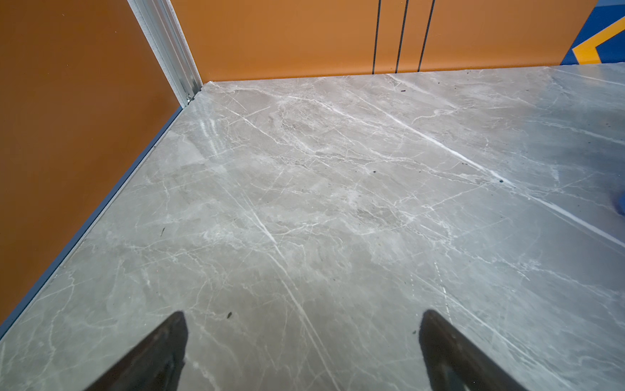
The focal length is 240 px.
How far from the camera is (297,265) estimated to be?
0.193 meters

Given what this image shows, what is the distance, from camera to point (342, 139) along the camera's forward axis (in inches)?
11.31

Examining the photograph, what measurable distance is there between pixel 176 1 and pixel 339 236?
42.7 centimetres

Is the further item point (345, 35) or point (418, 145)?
point (345, 35)

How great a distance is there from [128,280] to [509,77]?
50.1cm

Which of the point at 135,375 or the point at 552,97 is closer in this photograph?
the point at 135,375

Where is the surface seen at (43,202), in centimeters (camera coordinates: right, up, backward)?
(-28.1, -0.7, -24.4)

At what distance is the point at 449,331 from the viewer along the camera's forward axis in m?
0.083

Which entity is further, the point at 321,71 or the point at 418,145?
the point at 321,71

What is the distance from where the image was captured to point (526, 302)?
0.163 m

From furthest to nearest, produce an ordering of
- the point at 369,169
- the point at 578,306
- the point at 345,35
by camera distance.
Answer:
the point at 345,35 > the point at 369,169 > the point at 578,306

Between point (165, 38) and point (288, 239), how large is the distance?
1.294 feet

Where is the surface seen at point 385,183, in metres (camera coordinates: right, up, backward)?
(0.071, 0.011, -0.238)

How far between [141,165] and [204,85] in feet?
0.753

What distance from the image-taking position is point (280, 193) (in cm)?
24.2

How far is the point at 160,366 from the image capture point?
0.248 feet

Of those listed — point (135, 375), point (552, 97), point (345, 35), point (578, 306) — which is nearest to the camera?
point (135, 375)

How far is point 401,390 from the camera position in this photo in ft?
0.465

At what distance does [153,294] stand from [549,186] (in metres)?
0.345

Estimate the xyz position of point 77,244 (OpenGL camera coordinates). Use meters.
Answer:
(-0.223, -0.043, -0.224)

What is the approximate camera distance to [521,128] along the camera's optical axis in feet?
0.883

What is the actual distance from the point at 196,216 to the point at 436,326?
21.5 centimetres

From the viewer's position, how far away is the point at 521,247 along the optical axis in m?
0.185
